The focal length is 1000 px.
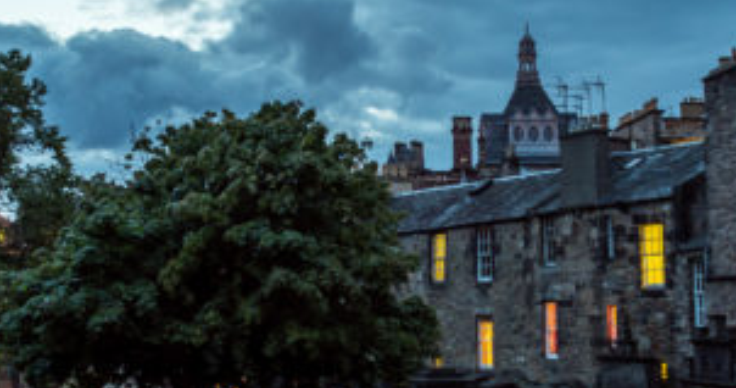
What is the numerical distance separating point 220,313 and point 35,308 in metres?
3.35

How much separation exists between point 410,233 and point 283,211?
22.4 m

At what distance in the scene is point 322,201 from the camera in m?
19.4

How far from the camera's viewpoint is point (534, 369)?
3398 centimetres

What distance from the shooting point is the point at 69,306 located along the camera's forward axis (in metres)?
18.1

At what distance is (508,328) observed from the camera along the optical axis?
3554 cm

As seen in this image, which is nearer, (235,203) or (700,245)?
(235,203)

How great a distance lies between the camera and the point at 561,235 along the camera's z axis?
33.0 meters

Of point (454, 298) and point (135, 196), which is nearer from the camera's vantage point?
point (135, 196)

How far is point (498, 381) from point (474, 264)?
659 centimetres

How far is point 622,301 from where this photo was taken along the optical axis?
3049 centimetres

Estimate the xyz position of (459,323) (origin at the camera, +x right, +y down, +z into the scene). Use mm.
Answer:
(3529, 4942, 38105)

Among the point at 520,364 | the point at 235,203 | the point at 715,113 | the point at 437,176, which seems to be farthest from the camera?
the point at 437,176

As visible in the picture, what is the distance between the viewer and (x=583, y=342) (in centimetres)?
3163

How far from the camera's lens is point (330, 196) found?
1959 centimetres

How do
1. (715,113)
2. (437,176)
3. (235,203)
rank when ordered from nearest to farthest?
(235,203) → (715,113) → (437,176)

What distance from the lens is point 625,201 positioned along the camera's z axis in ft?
99.8

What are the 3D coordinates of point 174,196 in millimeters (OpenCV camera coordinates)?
(-3791, 42, 19985)

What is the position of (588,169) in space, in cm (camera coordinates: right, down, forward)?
(723, -79, 3213)

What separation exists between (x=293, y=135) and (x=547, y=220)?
16063 millimetres

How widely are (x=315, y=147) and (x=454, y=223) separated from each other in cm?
1931

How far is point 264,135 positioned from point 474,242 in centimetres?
1887
